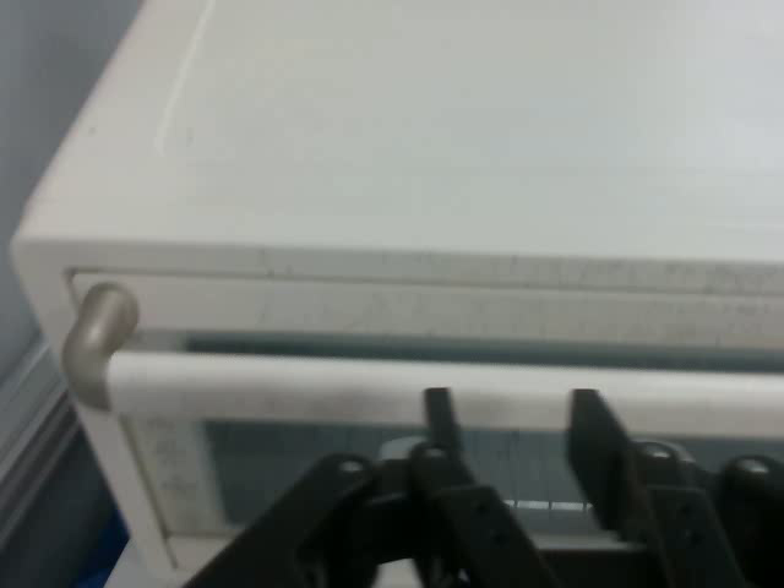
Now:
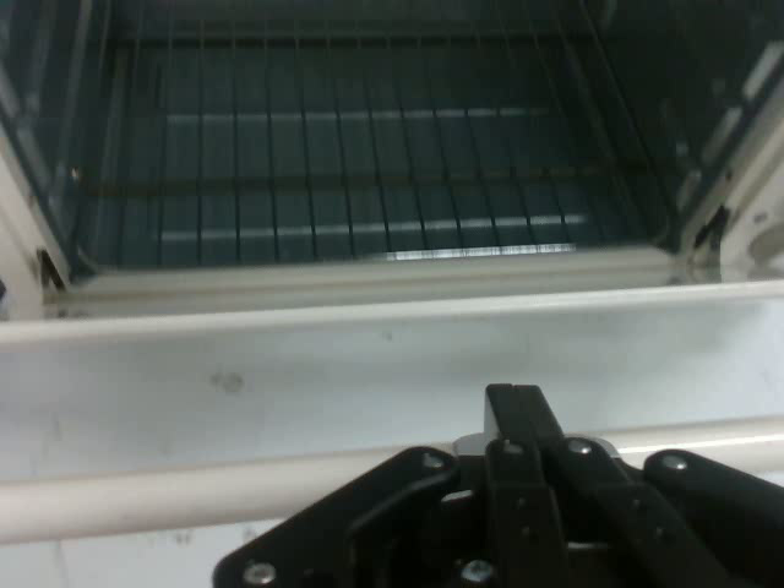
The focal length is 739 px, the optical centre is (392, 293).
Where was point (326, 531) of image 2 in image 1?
on the gripper
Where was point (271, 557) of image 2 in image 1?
on the gripper
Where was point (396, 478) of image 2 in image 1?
on the gripper
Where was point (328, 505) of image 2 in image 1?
on the gripper
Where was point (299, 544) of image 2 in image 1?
on the gripper
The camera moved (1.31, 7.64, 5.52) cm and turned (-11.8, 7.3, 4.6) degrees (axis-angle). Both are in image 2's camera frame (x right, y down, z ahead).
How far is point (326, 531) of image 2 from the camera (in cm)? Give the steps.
In image 1: it moves with the camera, so can't triangulate
Depth ≈ 11.2 cm
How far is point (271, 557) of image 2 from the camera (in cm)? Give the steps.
In image 1: it moves with the camera, so can't triangulate
Depth ≈ 10.6 cm
